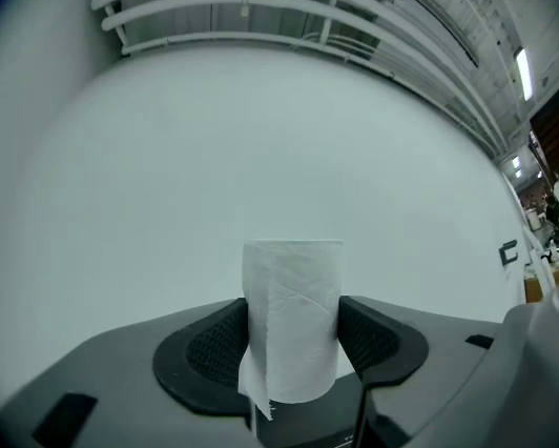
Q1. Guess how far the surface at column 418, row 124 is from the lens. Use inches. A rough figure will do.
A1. ~23 in

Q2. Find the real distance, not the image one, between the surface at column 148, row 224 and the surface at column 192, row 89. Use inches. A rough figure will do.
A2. ~16 in

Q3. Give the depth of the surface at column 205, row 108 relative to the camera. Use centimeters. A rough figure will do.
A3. ~30 cm

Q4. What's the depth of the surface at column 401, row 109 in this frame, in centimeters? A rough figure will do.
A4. ~61 cm

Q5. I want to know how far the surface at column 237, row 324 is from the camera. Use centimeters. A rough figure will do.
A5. ~7 cm

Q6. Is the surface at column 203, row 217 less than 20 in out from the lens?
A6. yes

